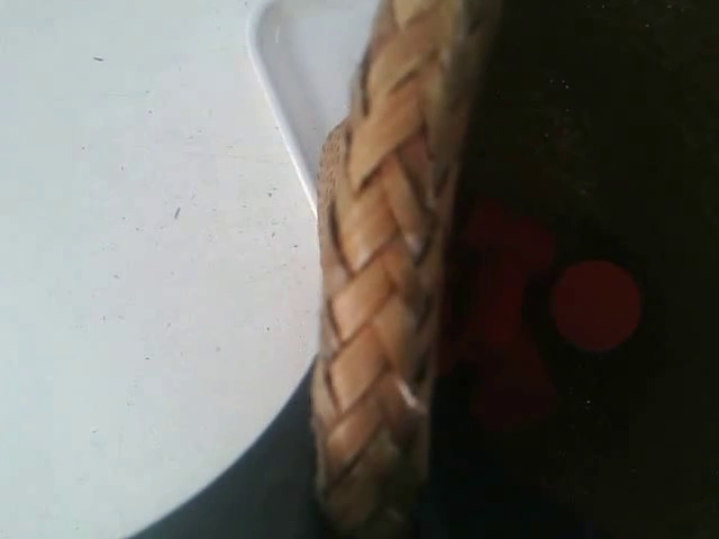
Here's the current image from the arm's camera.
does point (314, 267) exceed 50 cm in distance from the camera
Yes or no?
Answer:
no
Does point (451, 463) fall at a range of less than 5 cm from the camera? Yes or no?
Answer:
no
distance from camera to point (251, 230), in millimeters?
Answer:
about 317 mm
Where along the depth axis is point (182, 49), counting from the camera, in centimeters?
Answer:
about 31.3 cm
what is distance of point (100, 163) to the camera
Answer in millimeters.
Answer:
about 304 mm
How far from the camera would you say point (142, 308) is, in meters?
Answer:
about 0.305 m
